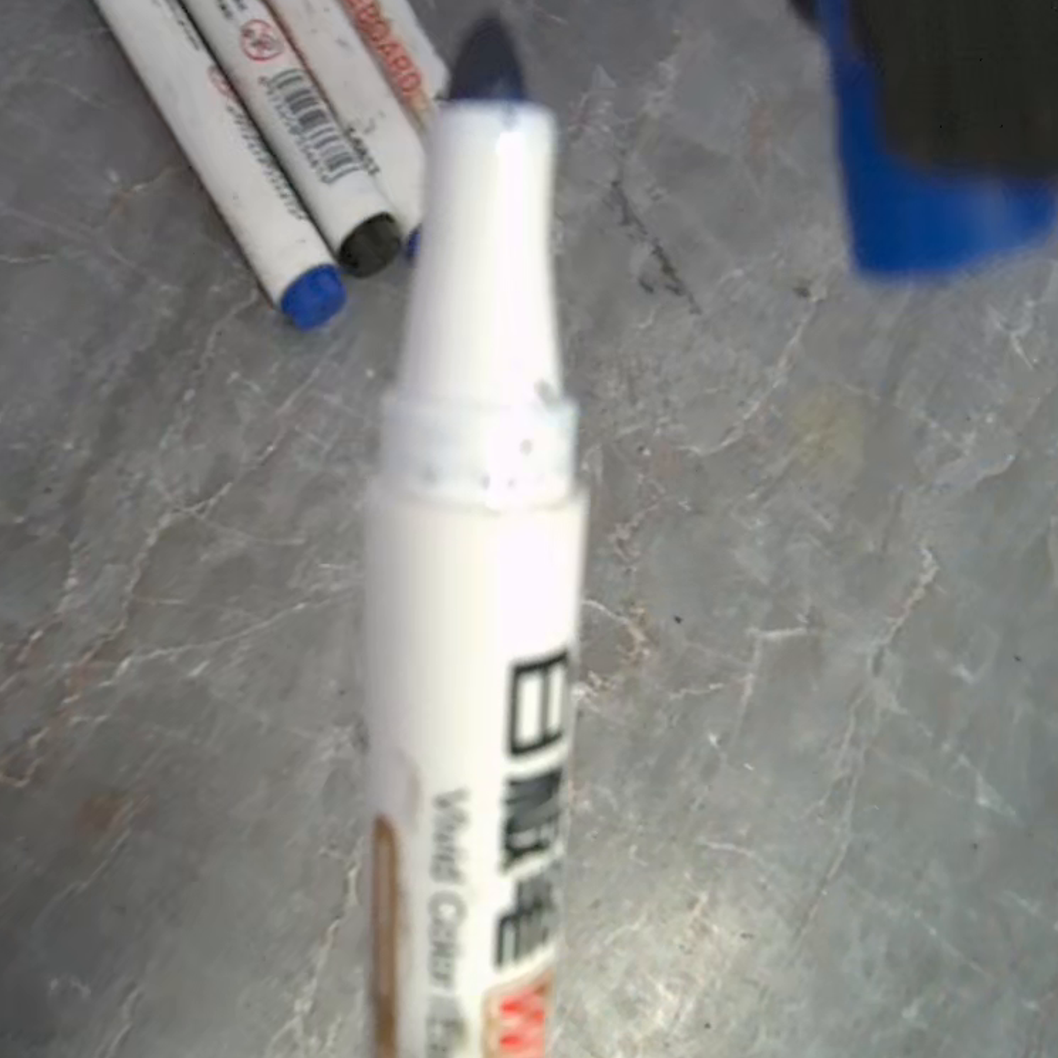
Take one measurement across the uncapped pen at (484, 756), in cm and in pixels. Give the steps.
True size ≈ 1.2 cm
Edge pixels: (367, 751), (567, 761)
Size in the image = √((567 - 367)² + (761 - 751)²) = 200 px
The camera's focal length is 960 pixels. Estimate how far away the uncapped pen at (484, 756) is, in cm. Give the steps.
Depth = focal length · true size / size in the image = 960 · 1.2 / 200 = 5.8 cm
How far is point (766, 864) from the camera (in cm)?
20.1
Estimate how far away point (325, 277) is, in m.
0.190
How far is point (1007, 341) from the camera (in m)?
0.250
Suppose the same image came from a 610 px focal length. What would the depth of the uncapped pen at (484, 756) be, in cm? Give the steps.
Depth = focal length · true size / size in the image = 610 · 1.2 / 200 = 3.7 cm
